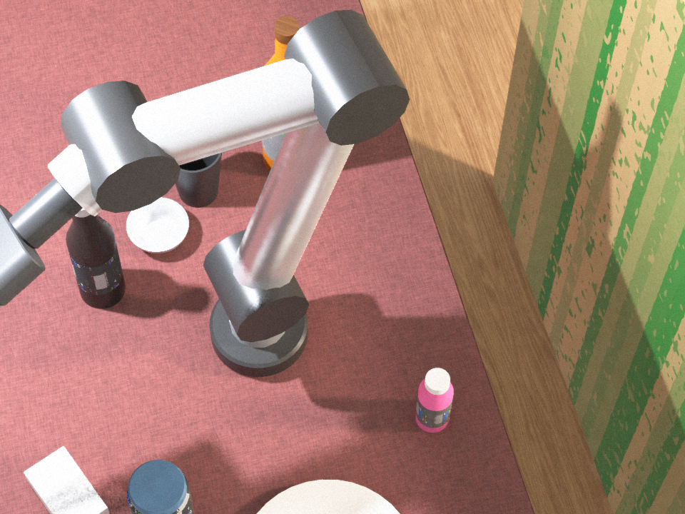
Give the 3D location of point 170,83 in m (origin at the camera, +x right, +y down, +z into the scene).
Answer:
(-0.241, -0.243, 2.367)

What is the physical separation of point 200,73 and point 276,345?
0.46 meters

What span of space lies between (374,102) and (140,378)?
60.7 centimetres

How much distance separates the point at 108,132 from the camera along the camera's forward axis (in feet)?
5.75

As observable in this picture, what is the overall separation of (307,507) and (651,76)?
2.508ft

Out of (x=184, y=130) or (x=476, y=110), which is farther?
(x=476, y=110)

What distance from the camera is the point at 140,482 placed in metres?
1.95

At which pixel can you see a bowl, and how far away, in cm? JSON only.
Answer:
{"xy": [158, 225], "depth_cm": 225.3}

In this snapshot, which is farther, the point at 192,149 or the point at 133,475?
the point at 133,475

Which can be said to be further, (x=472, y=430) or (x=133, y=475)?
(x=472, y=430)

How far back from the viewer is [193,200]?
7.380ft

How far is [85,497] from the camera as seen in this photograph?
6.697 feet

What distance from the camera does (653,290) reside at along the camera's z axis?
8.225ft

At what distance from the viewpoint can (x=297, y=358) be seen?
2.16 metres

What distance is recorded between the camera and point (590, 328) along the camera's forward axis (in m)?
2.90

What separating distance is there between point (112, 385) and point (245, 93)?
55.9cm

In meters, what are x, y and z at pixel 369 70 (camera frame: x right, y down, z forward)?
(0.028, -0.189, 1.707)

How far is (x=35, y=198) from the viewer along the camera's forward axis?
1789mm
